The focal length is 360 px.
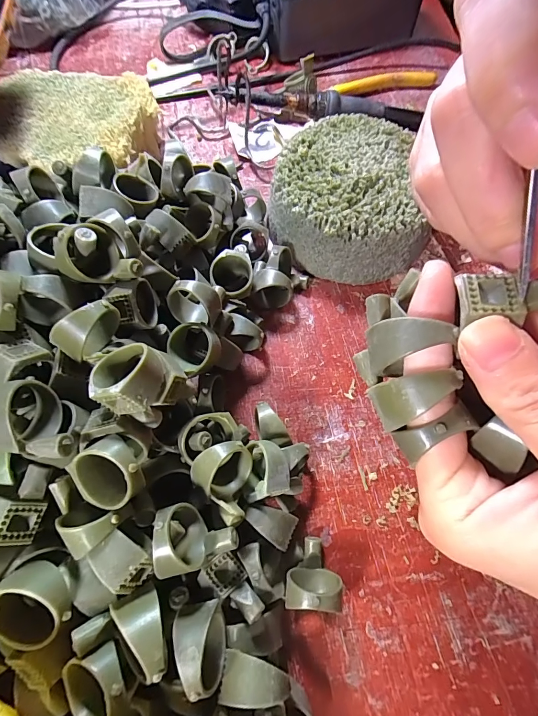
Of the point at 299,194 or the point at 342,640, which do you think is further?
the point at 299,194

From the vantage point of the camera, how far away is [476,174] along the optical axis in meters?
0.09

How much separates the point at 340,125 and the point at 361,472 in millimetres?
217

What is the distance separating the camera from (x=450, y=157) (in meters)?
0.09

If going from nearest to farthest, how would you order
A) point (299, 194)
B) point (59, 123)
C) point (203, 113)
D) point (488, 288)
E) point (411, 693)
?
point (488, 288) < point (411, 693) < point (299, 194) < point (59, 123) < point (203, 113)

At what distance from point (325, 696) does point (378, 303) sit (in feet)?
0.55

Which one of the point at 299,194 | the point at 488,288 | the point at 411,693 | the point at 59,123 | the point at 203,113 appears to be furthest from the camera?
the point at 203,113

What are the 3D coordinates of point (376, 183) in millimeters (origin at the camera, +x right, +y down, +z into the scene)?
(64, -103, 211)

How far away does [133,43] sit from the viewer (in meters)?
0.34

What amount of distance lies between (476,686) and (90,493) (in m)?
0.18

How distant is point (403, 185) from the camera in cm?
21.2

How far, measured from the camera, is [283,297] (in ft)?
0.74

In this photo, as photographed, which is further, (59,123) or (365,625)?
(59,123)

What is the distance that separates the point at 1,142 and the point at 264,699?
0.33m

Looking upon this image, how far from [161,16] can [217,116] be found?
6.25 inches

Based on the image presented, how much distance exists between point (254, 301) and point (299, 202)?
2.52 inches

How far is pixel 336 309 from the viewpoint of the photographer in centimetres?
22.9

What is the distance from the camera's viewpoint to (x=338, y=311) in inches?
8.98

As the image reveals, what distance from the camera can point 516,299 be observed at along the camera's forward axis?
9.7 centimetres

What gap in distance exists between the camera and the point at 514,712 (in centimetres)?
15.0

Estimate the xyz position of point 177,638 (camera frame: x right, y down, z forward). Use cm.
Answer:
(-3.2, 9.9, 12.6)

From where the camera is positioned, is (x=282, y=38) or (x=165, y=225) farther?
(x=282, y=38)

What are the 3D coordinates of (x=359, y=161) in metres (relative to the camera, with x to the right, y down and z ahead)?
(0.055, -0.119, 0.216)
